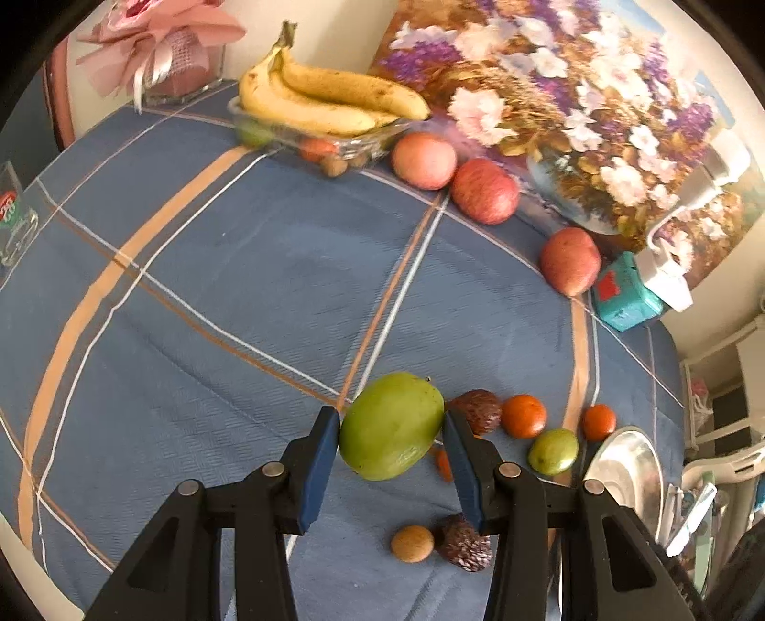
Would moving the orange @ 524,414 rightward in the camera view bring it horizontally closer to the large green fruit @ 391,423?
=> no
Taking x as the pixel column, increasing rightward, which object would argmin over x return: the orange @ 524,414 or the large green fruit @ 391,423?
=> the large green fruit
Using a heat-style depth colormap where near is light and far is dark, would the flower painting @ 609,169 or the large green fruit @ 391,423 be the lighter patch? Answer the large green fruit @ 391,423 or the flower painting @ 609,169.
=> the large green fruit
